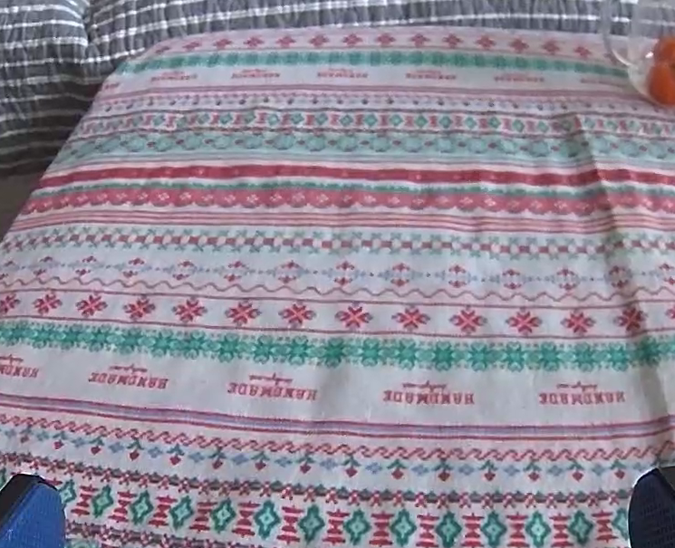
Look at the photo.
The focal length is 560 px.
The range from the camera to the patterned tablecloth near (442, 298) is 33 cm.
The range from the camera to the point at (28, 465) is 26 cm.
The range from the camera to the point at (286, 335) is 32 cm.
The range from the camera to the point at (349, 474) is 26 cm.
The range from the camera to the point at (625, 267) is 34 cm.
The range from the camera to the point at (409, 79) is 50 cm.
